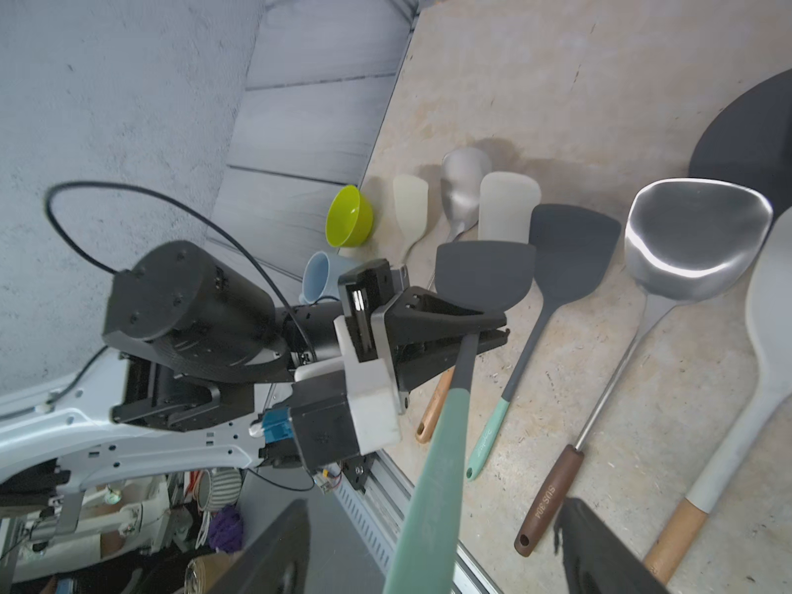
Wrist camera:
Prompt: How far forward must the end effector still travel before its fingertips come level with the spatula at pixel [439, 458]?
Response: 27 mm

